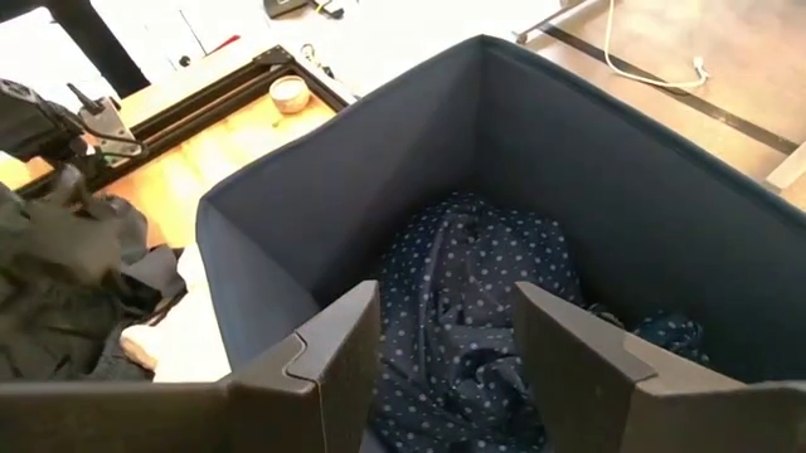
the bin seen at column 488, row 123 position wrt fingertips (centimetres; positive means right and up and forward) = 6.2, 1.3, 28.9
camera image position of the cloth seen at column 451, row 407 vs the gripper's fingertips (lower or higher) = lower
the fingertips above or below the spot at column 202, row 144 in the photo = below
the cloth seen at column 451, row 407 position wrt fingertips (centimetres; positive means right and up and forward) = 2.0, -16.5, 13.1
